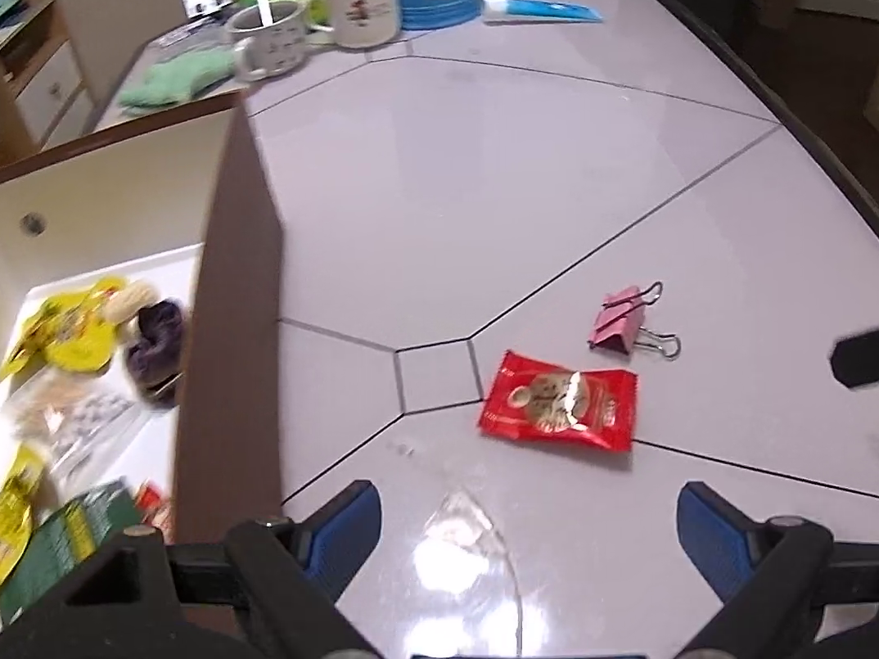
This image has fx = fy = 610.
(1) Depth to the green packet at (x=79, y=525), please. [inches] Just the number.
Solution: 9.3
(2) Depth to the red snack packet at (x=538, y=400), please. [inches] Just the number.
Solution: 12.6
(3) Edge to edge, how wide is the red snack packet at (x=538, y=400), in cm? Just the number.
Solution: 3.9
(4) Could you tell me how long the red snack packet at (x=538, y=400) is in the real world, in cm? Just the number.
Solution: 7.9
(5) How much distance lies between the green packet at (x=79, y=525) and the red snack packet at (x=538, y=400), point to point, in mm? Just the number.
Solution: 255
